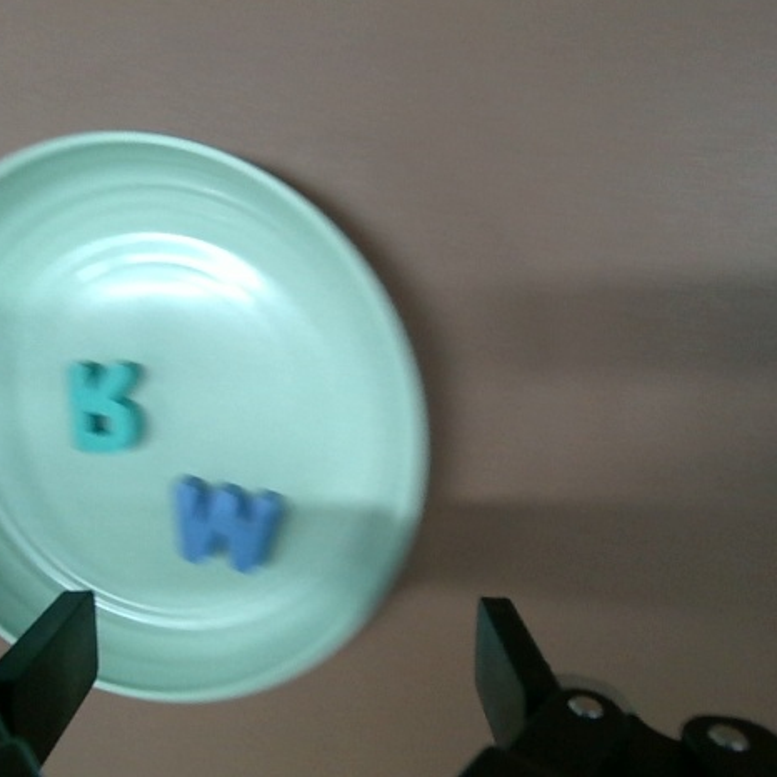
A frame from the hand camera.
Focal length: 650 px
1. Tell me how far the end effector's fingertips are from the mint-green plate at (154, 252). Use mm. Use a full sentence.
Measured at the fingertips, my distance to the mint-green plate at (154, 252) is 135 millimeters.
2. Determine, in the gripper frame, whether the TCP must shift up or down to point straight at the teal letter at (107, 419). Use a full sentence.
To aim directly at the teal letter at (107, 419), the end effector must shift, in its own frame, up.
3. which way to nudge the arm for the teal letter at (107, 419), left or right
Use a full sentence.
Relative to the gripper, the teal letter at (107, 419) is on the left.
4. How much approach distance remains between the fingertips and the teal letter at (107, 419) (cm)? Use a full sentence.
Only counting the approach direction, the teal letter at (107, 419) is forward of the fingertip plane by 8.2 centimeters.
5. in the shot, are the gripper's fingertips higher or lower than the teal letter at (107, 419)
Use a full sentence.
The gripper's fingertips are lower in the shot.
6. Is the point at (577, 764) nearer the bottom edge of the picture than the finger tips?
Yes.
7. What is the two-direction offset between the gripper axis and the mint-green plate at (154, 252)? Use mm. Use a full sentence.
To line the gripper up with the mint-green plate at (154, 252) in its own frame, it should move 51 millimeters left and 103 millimeters up.
